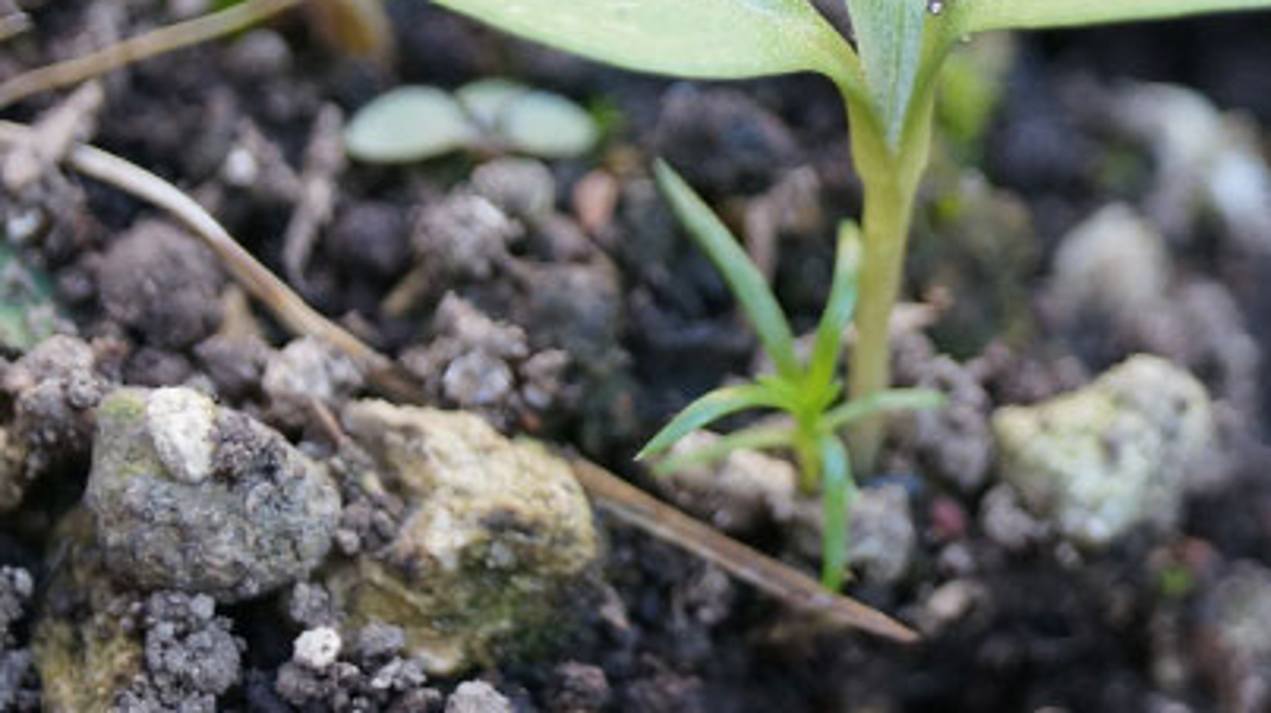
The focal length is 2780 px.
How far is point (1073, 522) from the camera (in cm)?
13.6
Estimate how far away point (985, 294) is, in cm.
14.7
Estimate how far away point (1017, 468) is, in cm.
13.8
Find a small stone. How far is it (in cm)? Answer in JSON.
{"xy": [468, 537], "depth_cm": 12.3}
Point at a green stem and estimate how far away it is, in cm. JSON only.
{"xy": [881, 253], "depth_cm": 12.7}
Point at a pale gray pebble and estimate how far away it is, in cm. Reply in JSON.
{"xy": [203, 496], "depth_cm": 11.8}
